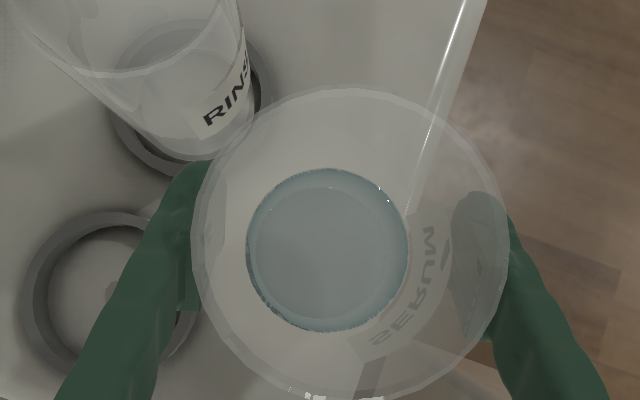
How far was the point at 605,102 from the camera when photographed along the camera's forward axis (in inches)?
44.67

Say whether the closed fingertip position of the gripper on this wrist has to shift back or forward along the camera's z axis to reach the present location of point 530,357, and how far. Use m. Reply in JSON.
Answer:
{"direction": "back", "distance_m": 0.059}

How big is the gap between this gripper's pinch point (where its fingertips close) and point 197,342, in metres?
0.17

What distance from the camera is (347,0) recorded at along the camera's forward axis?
338 mm

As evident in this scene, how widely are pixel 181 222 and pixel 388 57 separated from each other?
0.23 meters

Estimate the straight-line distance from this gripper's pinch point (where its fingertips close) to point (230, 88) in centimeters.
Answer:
9.1

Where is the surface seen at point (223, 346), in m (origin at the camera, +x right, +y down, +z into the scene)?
(-0.055, 0.084, 0.309)

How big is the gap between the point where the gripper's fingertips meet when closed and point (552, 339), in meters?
0.08

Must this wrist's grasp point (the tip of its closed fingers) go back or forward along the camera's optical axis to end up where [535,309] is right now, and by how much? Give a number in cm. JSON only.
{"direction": "back", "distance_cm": 5.1}

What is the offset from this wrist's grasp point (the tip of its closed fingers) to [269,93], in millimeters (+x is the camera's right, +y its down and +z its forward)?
(-35, -69, 133)

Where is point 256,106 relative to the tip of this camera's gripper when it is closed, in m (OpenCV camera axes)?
(-0.044, -0.065, 0.150)

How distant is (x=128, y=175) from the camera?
1.041 ft

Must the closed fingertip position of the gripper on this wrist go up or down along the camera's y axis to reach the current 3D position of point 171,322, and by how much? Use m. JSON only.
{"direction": "down", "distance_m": 0.021}

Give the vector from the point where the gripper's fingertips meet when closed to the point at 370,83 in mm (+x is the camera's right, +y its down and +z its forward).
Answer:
(26, -80, 155)

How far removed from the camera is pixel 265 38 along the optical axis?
332 mm

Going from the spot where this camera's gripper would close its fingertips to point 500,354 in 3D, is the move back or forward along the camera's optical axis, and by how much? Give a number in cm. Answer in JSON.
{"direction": "back", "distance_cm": 4.3}

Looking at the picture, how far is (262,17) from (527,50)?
3.140 feet

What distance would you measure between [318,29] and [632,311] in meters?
1.03

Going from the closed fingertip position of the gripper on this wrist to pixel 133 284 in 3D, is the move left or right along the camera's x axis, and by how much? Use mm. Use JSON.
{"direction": "left", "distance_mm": 46}

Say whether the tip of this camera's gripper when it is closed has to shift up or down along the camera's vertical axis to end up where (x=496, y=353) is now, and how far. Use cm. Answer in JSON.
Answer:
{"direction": "down", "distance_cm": 3.1}
